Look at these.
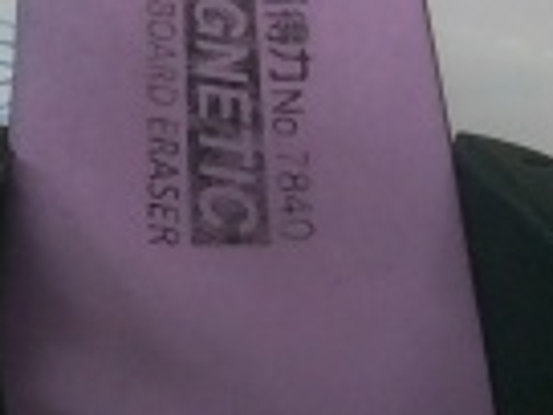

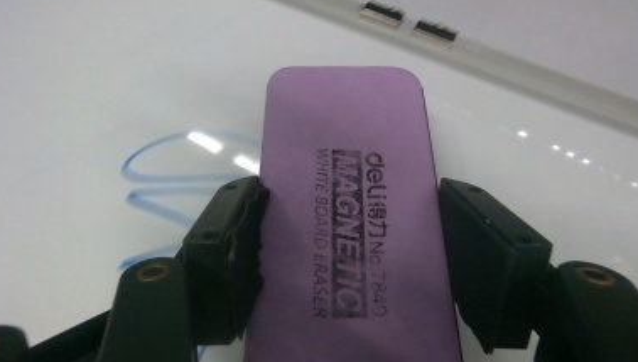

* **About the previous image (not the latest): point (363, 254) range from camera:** 0.093 meters.
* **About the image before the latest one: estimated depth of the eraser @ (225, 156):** 0.094 meters.
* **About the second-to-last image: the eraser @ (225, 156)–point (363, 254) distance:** 0.017 meters.
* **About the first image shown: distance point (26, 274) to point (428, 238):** 0.041 meters.
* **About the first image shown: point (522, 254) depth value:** 0.085 meters.
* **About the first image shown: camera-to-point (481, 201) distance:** 0.092 meters.
